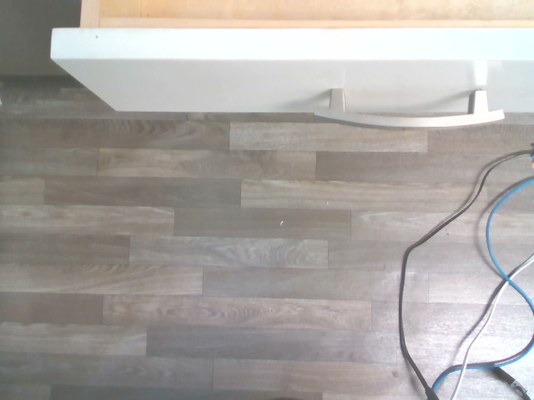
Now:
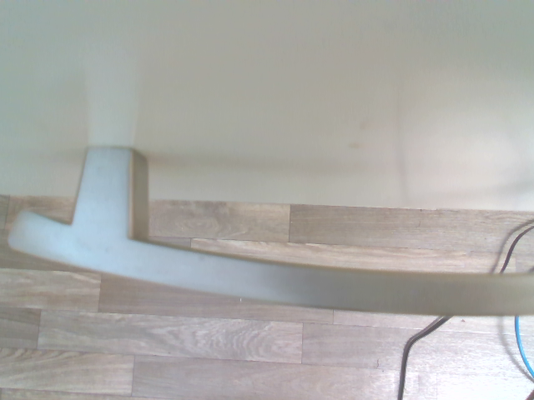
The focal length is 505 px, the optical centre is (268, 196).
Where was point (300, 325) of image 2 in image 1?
[326, 241]
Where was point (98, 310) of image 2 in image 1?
[174, 234]
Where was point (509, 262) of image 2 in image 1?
[482, 190]
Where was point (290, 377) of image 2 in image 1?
[320, 279]
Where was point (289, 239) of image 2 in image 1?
[316, 178]
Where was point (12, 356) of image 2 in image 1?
[109, 270]
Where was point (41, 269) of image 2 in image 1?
[128, 205]
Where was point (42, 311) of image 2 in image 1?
[130, 236]
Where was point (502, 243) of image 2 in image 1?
[477, 176]
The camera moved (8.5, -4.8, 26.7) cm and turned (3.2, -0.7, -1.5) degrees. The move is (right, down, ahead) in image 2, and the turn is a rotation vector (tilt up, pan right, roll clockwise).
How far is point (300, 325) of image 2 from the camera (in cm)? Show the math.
In image 1: (326, 241)
Lens distortion: small
Without the rotation = (326, 241) rotated by (-3.2, 0.7, 1.5) degrees = (331, 271)
Disparity in y = 271 − 325 = -54 px
Pixels from centre = 271 − 196 = 75 px
Depth = (focal length × move down − pixels from centre × move ahead) ÷ disparity = (505 × (-4.8) − 75 × 26.7) ÷ (-54) = (-2424 − 2002.5) ÷ (-54) = -4426.5 ÷ (-54) = 82.0 cm
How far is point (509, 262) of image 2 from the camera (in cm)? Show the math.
In image 1: (482, 190)
Lens distortion: small
Without the rotation = (482, 190) rotated by (-3.2, 0.7, 1.5) degrees = (489, 224)
Disparity in y = 224 − 262 = -38 px
Pixels from centre = 224 − 196 = 28 px
Depth = (focal length × move down − pixels from centre × move ahead) ÷ disparity = (505 × (-4.8) − 28 × 26.7) ÷ (-38) = (-2424 − 747.6) ÷ (-38) = -3171.6 ÷ (-38) = 83.5 cm
